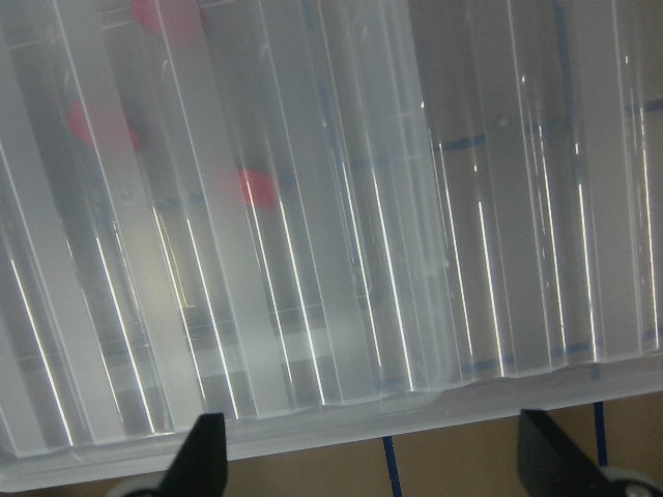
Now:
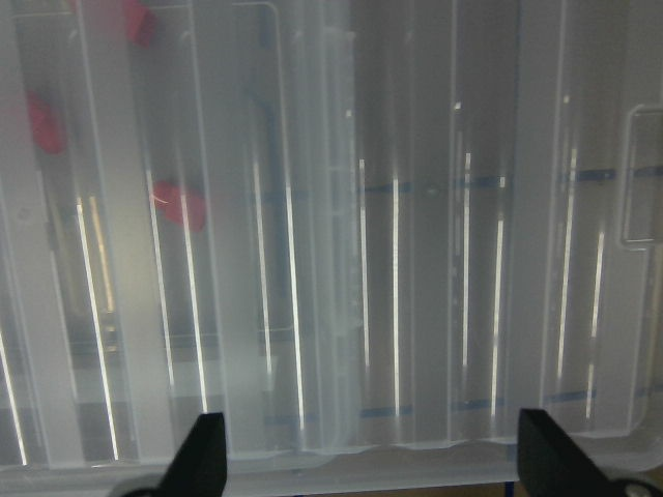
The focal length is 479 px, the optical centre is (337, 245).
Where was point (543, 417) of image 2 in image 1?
on the gripper
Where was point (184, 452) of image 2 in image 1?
on the gripper
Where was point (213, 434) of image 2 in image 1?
on the gripper
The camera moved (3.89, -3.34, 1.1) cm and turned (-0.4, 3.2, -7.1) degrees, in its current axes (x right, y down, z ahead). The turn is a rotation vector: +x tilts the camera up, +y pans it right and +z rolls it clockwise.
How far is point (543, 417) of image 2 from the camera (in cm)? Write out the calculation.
Same point in image 1: it moves with the camera, so can't triangulate
Estimated depth ≈ 13.9 cm
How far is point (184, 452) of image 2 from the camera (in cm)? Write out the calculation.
Same point in image 1: it moves with the camera, so can't triangulate
Estimated depth ≈ 12.0 cm
